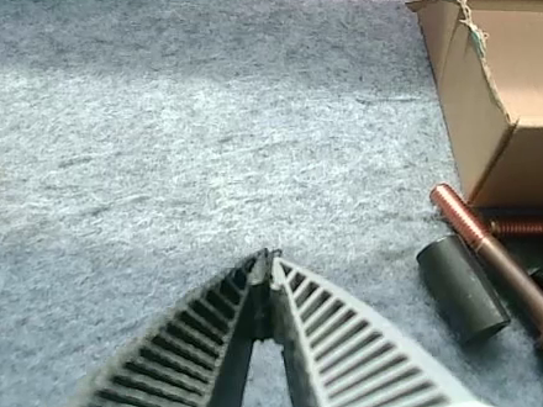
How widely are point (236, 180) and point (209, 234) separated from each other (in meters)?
0.027

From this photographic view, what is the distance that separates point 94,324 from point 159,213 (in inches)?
1.83

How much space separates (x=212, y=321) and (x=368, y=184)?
0.130 meters

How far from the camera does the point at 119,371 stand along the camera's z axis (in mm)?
90

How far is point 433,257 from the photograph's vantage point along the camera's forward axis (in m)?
0.192

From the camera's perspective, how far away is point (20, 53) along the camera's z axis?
26.4 centimetres

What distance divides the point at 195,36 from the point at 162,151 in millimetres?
71

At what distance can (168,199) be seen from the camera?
0.724 feet

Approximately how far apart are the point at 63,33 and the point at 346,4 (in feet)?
0.464

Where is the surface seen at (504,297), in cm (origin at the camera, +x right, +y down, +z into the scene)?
(8.4, 3.4, 19.8)

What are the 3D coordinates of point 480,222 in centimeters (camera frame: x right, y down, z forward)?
(7.9, 0.7, 20.7)

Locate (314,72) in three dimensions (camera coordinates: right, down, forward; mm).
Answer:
(20, -62, 259)

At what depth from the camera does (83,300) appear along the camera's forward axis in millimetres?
198

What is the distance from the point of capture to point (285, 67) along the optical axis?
0.856ft

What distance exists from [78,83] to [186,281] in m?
0.112

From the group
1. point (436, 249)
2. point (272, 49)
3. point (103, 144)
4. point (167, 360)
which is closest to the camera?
point (167, 360)

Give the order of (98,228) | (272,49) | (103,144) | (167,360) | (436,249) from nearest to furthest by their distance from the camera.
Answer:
(167,360) < (436,249) < (98,228) < (103,144) < (272,49)

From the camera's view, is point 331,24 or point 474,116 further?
point 331,24

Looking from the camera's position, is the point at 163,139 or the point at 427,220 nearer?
the point at 427,220

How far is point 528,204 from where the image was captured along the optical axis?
0.212 metres

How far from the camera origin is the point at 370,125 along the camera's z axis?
0.242 metres

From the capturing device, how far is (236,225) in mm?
214

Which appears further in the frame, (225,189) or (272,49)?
(272,49)
